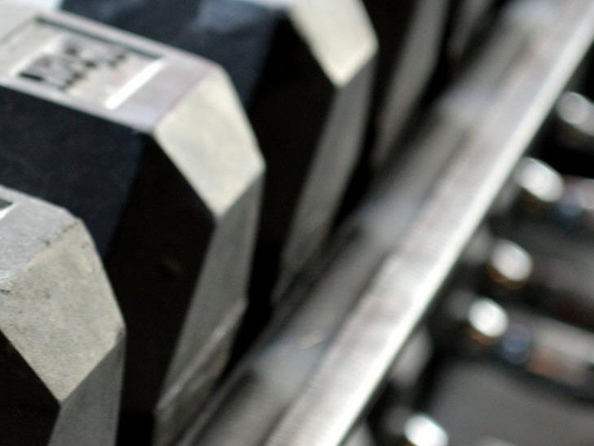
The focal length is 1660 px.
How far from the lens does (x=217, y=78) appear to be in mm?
529

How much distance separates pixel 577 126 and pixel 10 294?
2.69ft

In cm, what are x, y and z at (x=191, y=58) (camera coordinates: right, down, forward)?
(-3, -5, 53)

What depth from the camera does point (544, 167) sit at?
111 centimetres

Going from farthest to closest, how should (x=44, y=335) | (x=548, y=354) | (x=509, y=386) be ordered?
(x=509, y=386)
(x=548, y=354)
(x=44, y=335)

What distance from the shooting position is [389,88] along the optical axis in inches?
29.9

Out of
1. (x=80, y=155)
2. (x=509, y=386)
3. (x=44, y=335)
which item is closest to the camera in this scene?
(x=44, y=335)

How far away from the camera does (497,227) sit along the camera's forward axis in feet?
3.68

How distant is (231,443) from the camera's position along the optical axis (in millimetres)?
558

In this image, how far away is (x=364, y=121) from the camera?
72 cm

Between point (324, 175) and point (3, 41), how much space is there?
20cm

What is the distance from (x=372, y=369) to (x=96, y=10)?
0.16 metres

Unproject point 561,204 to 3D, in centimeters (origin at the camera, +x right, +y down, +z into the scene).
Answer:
(17, -1, 108)

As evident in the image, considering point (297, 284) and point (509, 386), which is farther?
point (509, 386)

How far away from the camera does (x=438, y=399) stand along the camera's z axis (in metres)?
1.11

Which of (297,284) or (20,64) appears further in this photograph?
(297,284)

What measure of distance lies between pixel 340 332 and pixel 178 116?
0.16 m

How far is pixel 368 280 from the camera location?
26.1 inches

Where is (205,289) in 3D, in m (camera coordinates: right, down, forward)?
(-0.03, 0.02, 0.53)

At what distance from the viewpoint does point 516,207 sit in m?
1.12

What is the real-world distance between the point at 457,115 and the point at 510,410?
0.35 metres

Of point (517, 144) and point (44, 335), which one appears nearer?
point (44, 335)

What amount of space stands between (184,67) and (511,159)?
0.29 m
